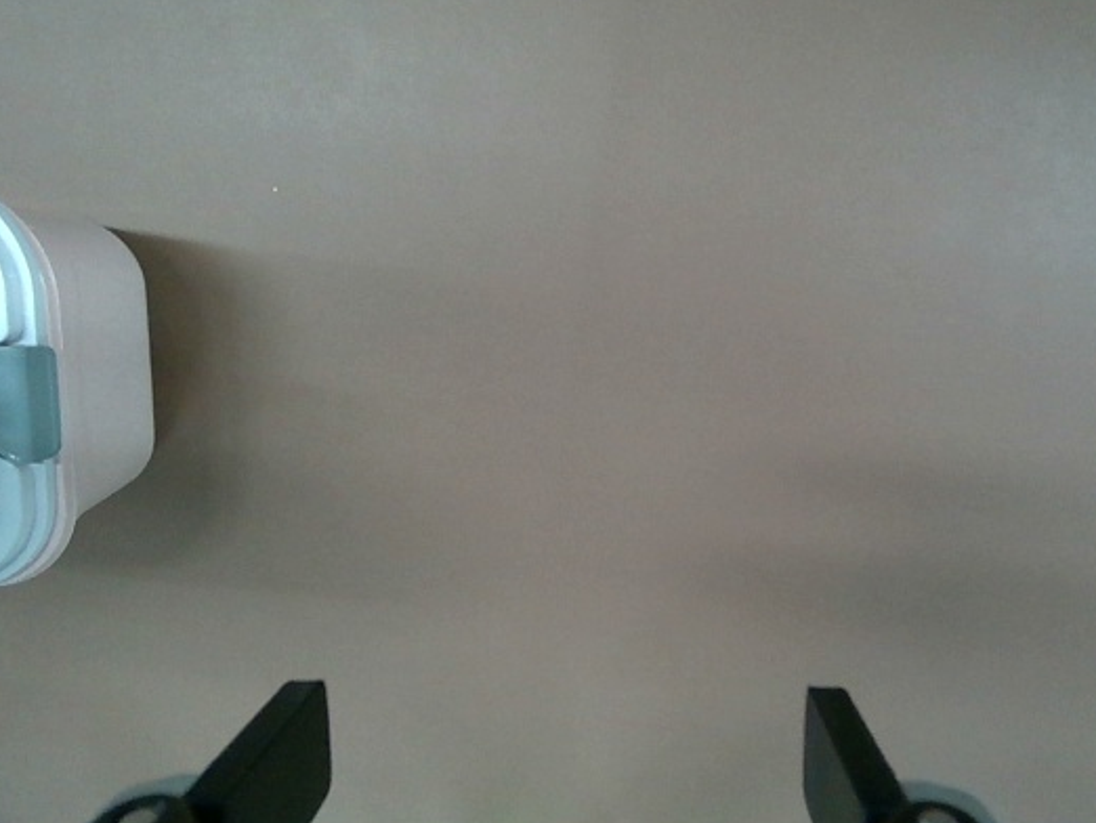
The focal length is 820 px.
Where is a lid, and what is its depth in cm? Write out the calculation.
Location: (5, 376)
Endpoints: (6, 210), (6, 582)
Size in the image = 582 - 210 = 372 px
Physical size ≈ 21.2 cm
Depth = focal length * physical size / size in the image = 820 * 21.2 / 372 = 46.7 cm
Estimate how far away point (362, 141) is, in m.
0.560
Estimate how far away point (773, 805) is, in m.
0.671
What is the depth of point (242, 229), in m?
0.574
